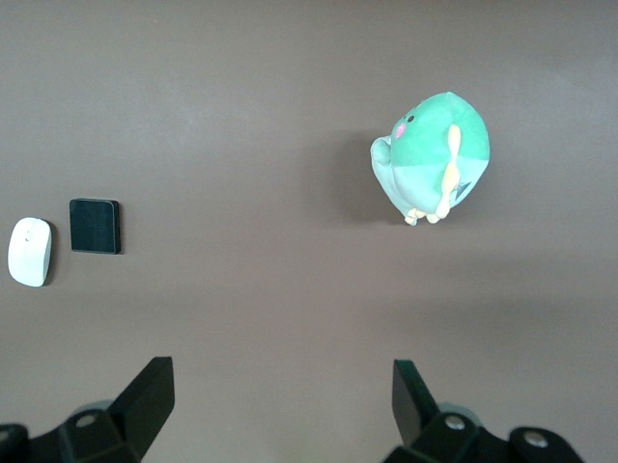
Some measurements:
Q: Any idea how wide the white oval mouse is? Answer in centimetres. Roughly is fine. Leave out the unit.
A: 6
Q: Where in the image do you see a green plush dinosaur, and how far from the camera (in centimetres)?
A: 433,155, 38 cm
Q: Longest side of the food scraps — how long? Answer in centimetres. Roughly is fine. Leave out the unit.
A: No food scraps in view.
